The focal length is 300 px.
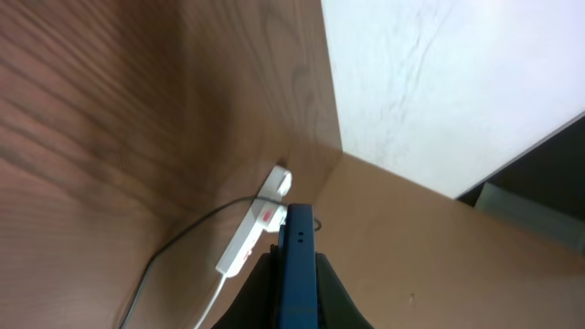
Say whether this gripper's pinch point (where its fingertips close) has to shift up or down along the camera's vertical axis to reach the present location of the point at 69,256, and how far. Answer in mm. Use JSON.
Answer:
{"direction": "down", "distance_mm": 41}

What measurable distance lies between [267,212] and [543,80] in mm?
411

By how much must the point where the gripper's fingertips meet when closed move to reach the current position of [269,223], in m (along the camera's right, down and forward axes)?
(-0.041, 0.061, 0.388)

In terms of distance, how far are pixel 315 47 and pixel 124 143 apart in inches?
13.01

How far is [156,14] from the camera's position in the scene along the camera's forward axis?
0.213 meters

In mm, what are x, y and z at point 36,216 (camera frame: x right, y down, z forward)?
(-177, 35, 201)

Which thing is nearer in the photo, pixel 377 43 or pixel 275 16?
pixel 275 16

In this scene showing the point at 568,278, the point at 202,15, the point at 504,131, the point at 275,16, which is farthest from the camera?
the point at 568,278

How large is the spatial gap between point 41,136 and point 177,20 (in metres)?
0.126

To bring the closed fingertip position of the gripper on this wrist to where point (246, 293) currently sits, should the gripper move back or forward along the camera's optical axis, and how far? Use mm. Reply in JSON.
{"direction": "back", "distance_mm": 28}

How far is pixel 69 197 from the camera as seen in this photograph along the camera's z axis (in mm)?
217

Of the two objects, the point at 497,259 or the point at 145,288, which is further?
the point at 497,259

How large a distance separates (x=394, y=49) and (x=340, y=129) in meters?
0.403

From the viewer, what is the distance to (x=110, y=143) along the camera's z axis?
0.745 ft

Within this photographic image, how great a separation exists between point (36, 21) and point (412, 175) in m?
0.845

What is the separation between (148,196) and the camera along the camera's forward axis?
29.0cm

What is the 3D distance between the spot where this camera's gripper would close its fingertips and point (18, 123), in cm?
18.4

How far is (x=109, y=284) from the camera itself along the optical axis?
29.4 centimetres

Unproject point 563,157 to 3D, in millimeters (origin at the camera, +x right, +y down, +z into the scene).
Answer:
(488, -13, 533)

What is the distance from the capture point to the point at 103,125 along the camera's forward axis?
21.6 cm

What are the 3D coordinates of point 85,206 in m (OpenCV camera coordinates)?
(-0.166, 0.033, 0.232)

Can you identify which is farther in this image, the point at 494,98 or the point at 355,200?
the point at 355,200

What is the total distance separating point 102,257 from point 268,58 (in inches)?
10.85

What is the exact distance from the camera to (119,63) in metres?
0.205

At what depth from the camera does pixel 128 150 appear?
244 millimetres

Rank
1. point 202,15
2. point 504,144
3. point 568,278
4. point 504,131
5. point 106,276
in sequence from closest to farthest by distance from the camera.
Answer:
point 202,15 → point 106,276 → point 504,131 → point 504,144 → point 568,278

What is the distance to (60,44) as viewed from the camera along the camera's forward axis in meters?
0.170
